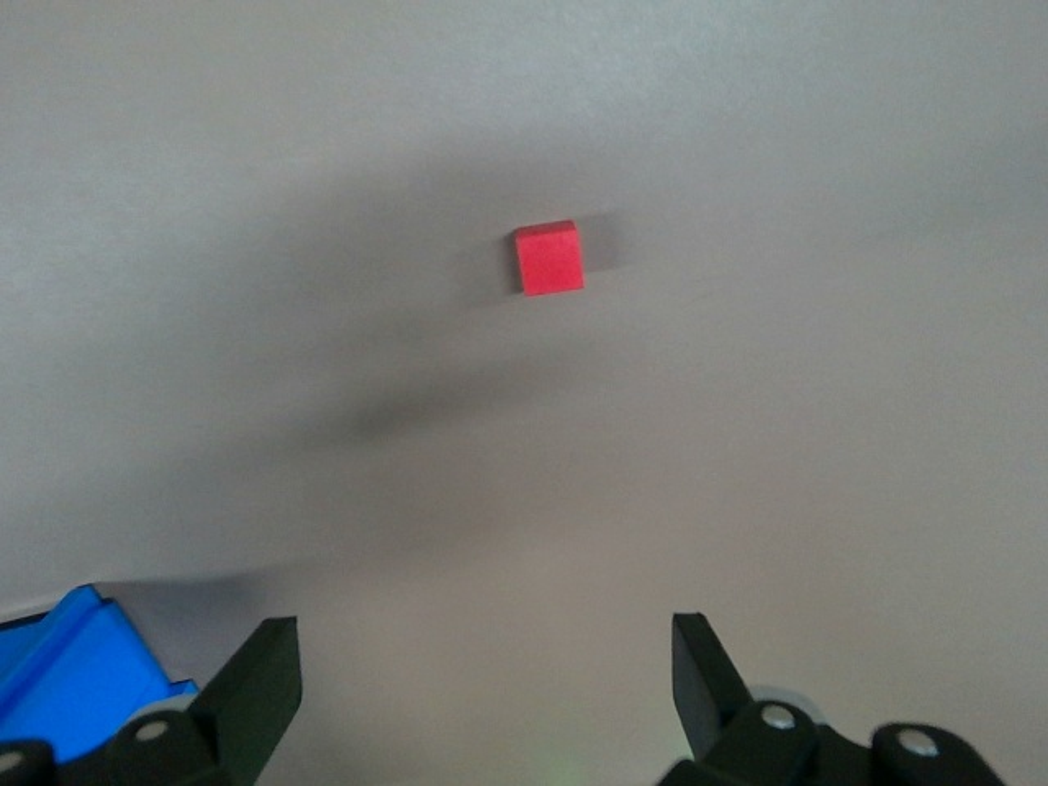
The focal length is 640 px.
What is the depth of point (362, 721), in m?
0.565
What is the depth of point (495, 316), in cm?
41.0
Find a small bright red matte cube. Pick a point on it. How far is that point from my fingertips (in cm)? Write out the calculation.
Where the fingertips would meet: pixel (486, 626), depth ≈ 16.4 cm
Small bright red matte cube: pixel (547, 246), depth ≈ 36.6 cm
Ahead = object depth - fingertip depth = 36.6 - 16.4 = 20.2 cm
Right of the fingertips ≈ 2.2 cm
Down from the fingertips ≈ -14.6 cm
Total distance = sqrt(ahead^2 + right^2 + down^2) = sqrt(20.2^2 + 2.2^2 + (-14.6)^2) = 25.0 cm
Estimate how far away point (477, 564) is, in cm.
49.2
